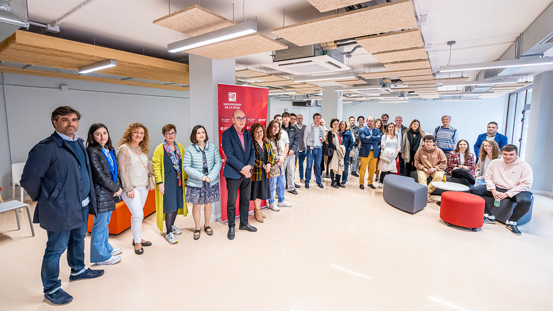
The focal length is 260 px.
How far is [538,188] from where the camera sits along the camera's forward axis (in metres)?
6.37

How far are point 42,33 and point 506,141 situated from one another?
9232 millimetres

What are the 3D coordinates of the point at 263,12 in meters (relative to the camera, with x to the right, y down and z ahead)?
(-0.19, -2.02, 3.72)

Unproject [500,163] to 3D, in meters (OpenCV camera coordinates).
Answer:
(3.72, 0.13, 4.36)

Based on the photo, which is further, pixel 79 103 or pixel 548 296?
pixel 79 103

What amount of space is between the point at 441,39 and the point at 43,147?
19.7 feet

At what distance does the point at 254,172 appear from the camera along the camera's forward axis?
4094 millimetres

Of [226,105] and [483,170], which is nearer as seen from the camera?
[226,105]

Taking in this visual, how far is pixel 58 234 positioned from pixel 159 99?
25.1 ft

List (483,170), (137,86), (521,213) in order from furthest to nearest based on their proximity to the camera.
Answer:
(137,86), (483,170), (521,213)

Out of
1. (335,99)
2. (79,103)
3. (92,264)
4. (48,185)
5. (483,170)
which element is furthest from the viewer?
(335,99)

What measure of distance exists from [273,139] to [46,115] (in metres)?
5.78

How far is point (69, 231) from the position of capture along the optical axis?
97.3 inches

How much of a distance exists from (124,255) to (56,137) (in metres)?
1.70

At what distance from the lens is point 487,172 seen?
179 inches

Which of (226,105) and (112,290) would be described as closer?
(112,290)

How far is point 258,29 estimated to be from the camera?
14.4 ft

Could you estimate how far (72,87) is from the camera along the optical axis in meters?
6.88

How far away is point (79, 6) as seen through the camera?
3414 mm

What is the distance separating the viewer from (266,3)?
343 centimetres

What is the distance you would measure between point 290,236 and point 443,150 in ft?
15.3

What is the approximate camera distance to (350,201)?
5.59 meters

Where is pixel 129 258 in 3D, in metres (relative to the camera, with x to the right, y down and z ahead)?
(-1.81, 1.27, 3.24)
